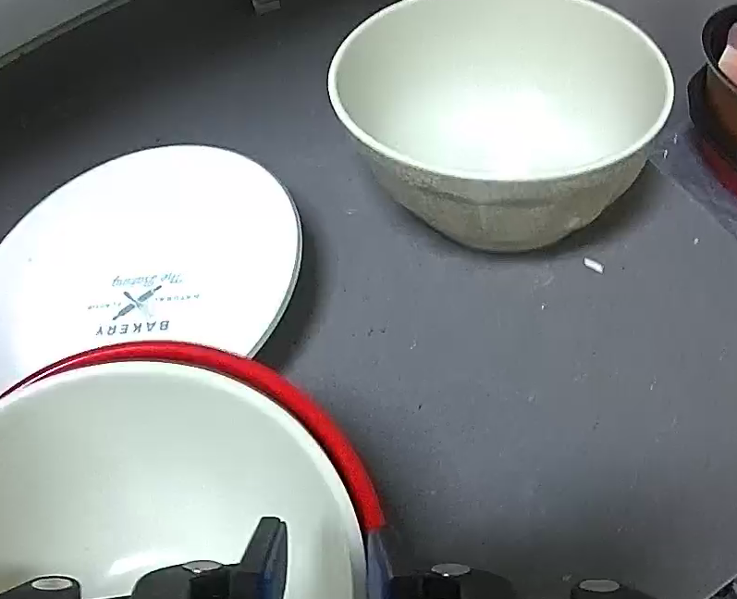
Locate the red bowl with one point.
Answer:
[305,399]

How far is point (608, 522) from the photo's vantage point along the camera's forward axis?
23.3 cm

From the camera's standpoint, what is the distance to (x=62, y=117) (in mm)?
454

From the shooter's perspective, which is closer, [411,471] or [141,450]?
[141,450]

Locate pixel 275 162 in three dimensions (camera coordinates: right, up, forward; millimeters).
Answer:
(-51, 77, 378)

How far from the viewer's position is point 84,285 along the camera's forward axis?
0.33 m

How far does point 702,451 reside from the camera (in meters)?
0.24

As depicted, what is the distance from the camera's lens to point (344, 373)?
11.35 inches

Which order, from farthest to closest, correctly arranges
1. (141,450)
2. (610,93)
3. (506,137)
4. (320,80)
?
1. (320,80)
2. (506,137)
3. (610,93)
4. (141,450)

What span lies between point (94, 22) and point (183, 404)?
0.39 meters

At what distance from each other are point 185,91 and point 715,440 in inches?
15.00

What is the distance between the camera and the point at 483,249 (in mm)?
318

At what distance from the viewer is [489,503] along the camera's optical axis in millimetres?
245

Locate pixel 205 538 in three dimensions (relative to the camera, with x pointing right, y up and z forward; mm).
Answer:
(-47, -69, 187)

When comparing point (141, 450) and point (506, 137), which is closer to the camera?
point (141, 450)

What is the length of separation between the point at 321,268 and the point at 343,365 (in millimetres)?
56

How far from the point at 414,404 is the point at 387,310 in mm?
49

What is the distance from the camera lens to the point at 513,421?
0.26m
